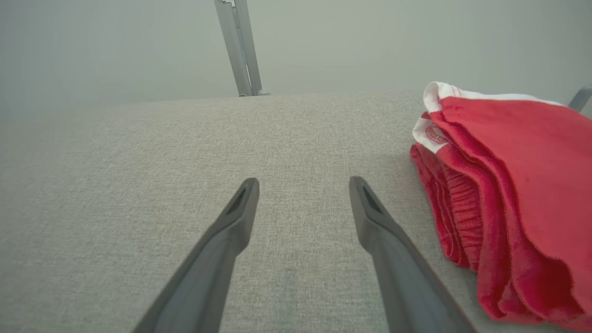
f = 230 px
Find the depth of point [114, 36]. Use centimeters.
Roughly 54.5 cm.

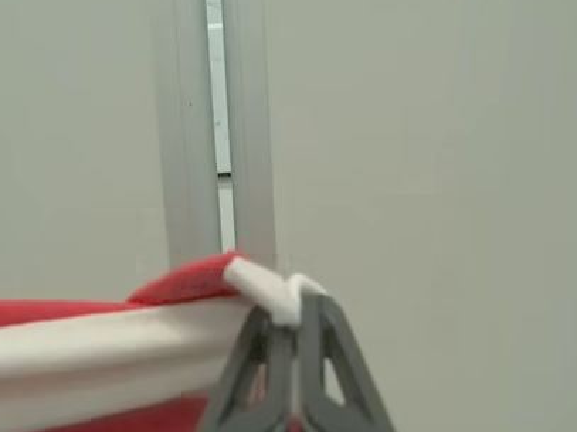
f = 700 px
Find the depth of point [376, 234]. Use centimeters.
Roughly 39.2 cm.

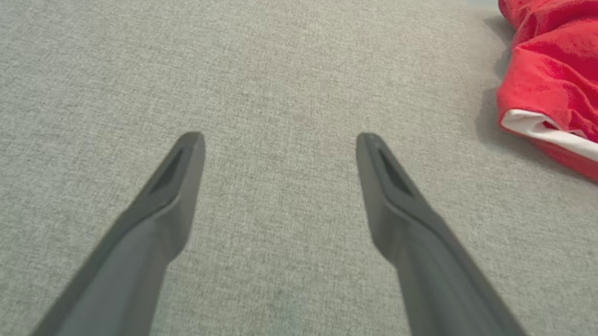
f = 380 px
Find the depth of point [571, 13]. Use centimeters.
Roughly 25.5 cm.

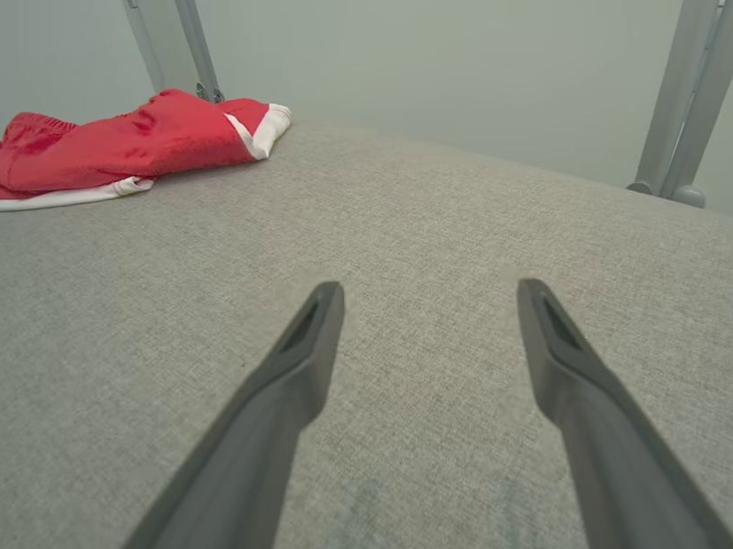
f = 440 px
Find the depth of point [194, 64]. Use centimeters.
Roughly 101.1 cm.

